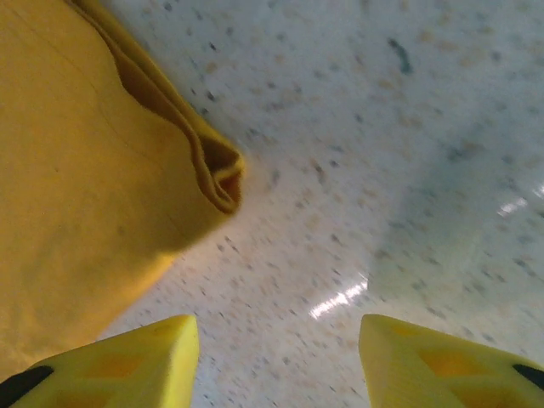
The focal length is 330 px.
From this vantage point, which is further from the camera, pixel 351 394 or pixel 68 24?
pixel 351 394

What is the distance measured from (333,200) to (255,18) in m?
0.048

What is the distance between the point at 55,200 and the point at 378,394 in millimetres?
126

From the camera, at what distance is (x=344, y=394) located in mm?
124

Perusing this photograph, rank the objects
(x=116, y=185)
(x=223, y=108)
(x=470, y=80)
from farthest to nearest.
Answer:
(x=116, y=185)
(x=223, y=108)
(x=470, y=80)

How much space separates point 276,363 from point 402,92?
0.349 feet

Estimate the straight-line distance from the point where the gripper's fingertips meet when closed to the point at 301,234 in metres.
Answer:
0.028

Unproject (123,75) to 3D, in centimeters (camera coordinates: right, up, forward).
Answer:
(-4.1, 3.6, 9.0)

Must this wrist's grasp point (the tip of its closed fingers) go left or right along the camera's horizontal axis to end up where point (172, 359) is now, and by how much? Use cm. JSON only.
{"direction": "left", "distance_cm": 2.3}

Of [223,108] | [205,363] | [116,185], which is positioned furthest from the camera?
[205,363]

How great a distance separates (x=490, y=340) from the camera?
9.2cm

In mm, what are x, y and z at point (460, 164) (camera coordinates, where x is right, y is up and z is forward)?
(42, 10, 74)

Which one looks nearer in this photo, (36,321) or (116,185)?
(116,185)

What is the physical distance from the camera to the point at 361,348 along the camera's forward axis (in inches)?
3.60

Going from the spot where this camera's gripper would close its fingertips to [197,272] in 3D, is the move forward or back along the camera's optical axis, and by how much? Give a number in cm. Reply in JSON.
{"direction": "forward", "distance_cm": 2.8}

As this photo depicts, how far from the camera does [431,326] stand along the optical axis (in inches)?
3.82

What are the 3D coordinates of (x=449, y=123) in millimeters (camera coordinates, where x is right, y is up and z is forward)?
(38, 18, 71)

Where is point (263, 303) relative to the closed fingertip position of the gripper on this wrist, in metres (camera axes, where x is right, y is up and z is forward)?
(-0.005, 0.001, 0.024)

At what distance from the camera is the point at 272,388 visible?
0.138 m

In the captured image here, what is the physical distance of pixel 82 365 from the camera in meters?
0.065

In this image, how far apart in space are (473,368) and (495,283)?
0.028 m

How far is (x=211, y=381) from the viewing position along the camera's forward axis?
0.152m

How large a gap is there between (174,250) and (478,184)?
9.3 cm

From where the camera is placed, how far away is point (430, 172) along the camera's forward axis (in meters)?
0.077

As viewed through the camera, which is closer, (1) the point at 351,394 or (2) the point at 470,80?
(2) the point at 470,80

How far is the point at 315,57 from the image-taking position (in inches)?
2.94
